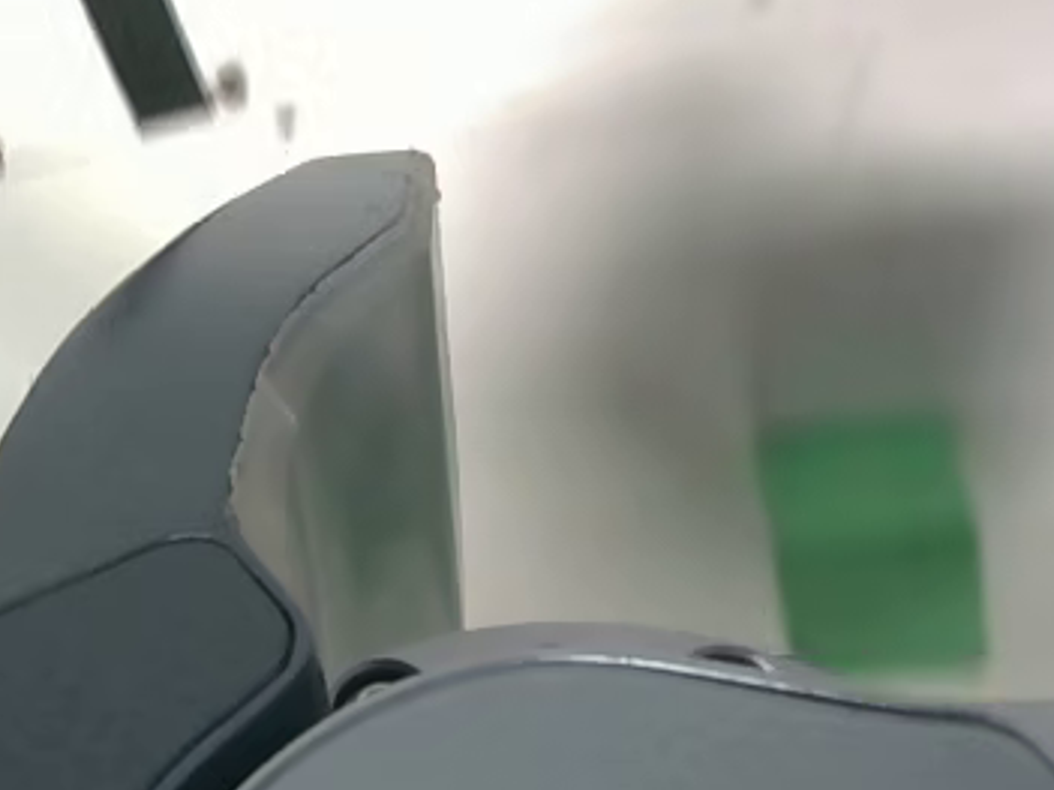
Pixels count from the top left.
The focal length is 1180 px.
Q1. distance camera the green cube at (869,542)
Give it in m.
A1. 0.231 meters

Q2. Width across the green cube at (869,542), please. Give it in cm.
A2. 4.1 centimeters

